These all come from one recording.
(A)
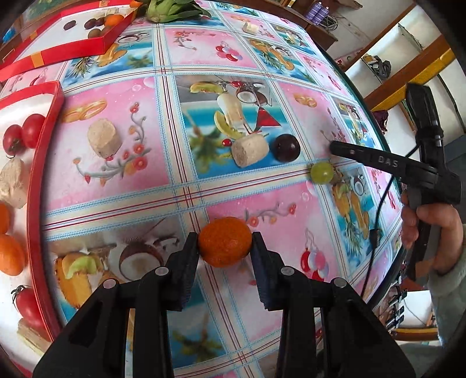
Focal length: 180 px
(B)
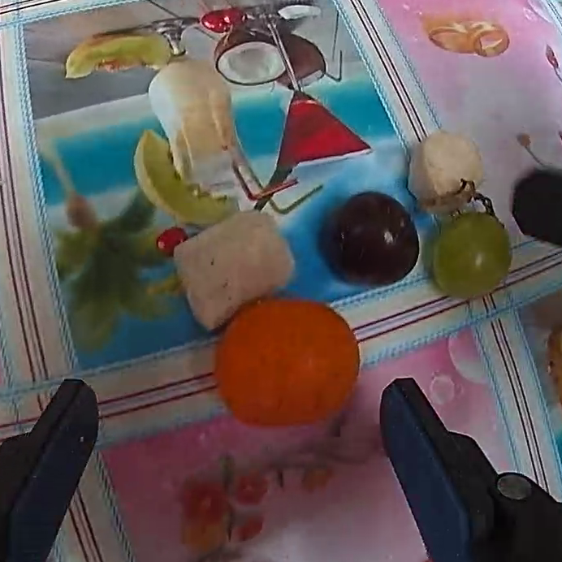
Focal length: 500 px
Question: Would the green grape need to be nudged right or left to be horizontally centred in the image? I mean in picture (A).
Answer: Left

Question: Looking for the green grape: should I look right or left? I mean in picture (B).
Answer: Right

